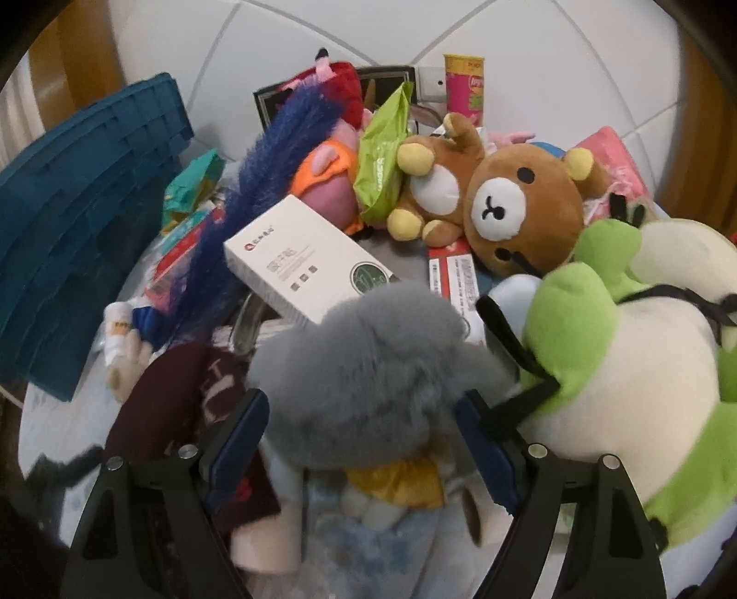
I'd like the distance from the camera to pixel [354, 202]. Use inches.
9.5
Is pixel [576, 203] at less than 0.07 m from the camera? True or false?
false
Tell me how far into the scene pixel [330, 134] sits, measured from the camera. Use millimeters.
252
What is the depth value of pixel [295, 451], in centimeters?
13.2
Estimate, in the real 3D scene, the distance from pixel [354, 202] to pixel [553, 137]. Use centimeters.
57.1
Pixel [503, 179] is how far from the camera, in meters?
0.174
